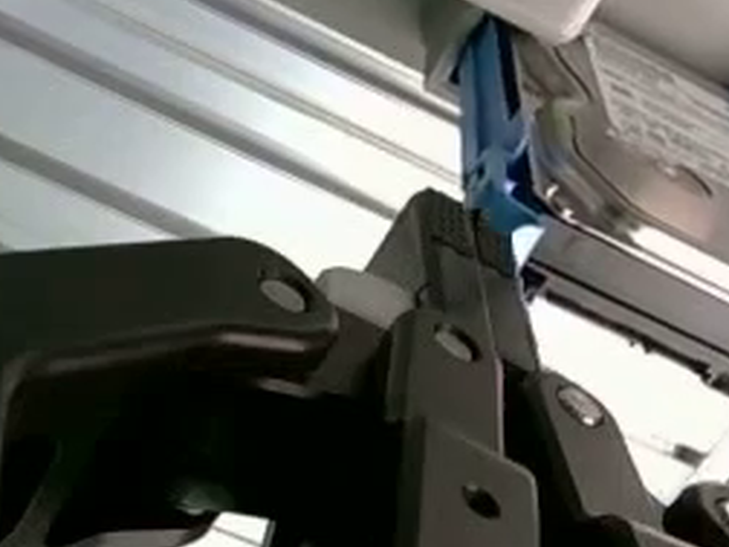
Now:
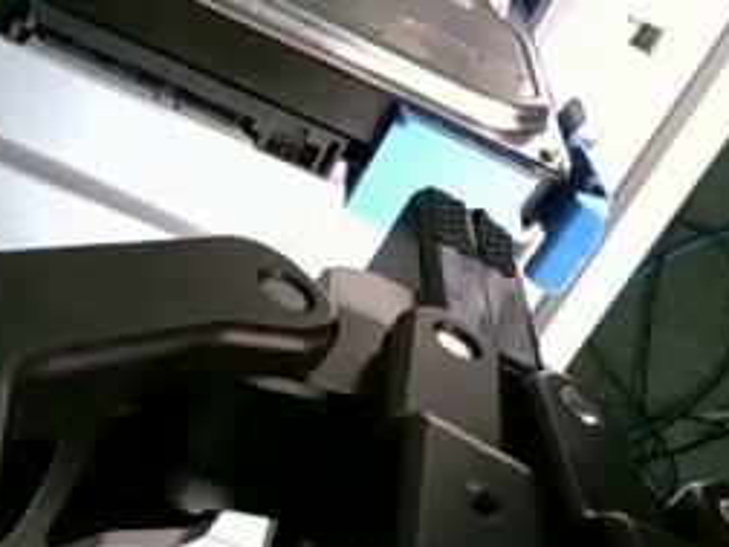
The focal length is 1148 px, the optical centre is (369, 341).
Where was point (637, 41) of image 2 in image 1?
out of view
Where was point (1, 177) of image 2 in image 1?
hidden
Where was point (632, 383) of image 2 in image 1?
out of view
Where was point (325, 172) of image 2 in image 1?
out of view
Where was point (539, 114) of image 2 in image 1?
out of view
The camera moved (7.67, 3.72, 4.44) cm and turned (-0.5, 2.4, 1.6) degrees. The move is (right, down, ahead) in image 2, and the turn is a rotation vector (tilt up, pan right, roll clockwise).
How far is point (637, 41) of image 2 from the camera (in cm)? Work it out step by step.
Match in image 1: out of view, so can't triangulate
Estimated depth ≈ 34.4 cm
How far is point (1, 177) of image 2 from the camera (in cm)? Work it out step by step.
Match in image 1: hidden, so can't triangulate
Estimated depth ≈ 36.5 cm
